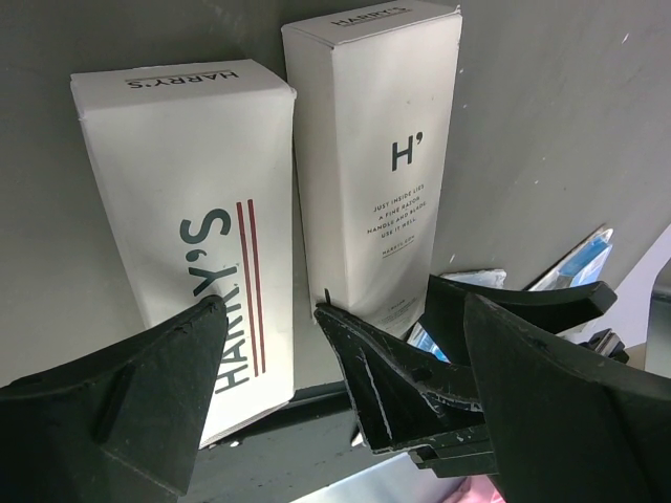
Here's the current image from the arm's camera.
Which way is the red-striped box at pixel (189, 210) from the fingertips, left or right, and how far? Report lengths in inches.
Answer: Left: 1.9 inches.
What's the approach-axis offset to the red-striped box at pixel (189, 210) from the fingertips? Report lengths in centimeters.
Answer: 0.8 centimeters.
